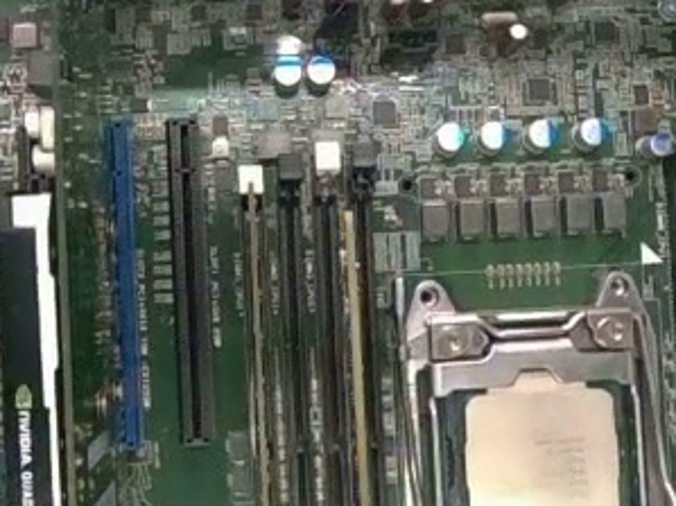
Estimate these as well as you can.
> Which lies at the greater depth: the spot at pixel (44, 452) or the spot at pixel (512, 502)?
The spot at pixel (512, 502) is the more distant one.
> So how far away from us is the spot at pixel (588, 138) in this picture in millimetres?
Approximately 256 mm.
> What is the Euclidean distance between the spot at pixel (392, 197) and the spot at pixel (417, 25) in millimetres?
Best guess: 50 mm.
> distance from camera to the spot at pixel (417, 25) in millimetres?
258 mm, roughly.
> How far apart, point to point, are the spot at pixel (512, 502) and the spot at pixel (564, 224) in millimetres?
Straight line: 80 mm.
